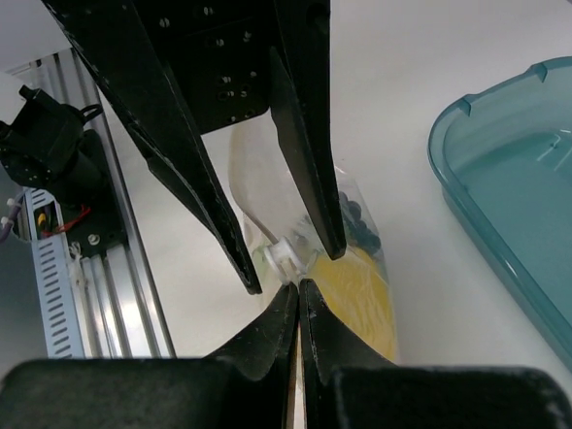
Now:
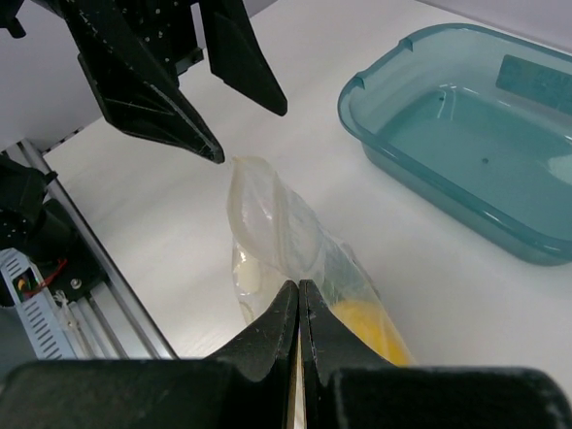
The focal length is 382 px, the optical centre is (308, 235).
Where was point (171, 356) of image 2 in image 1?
[169, 354]
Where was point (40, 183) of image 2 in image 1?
[76, 129]
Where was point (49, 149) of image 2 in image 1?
hidden
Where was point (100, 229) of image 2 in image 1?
[132, 181]
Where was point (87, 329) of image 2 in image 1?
[94, 292]
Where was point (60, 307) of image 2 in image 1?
[73, 260]
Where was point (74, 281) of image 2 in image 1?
[92, 237]
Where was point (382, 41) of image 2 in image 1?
[505, 43]
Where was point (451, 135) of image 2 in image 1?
[550, 197]
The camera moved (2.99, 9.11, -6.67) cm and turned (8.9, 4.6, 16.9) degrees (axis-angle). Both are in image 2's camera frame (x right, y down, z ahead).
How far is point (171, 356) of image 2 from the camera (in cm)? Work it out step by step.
In image 1: (169, 354)
Lens distortion: small
Corrected for the turn = (169, 354) rotated by (-8.9, -4.6, -16.9) degrees = (177, 472)
Shift in y = 472 - 356 = 116 px
Pixels from centre = 472 - 235 = 237 px
Depth = (focal length * move down - pixels from centre * move ahead) / shift = (382 * 9.11 - 237 * (-6.67)) / 116 = (3480.02 - (-1580.79)) / 116 = 5060.81 / 116 = 43.6 cm
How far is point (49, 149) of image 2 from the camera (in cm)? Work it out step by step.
In image 1: hidden, so can't triangulate
Estimated depth: about 70.9 cm
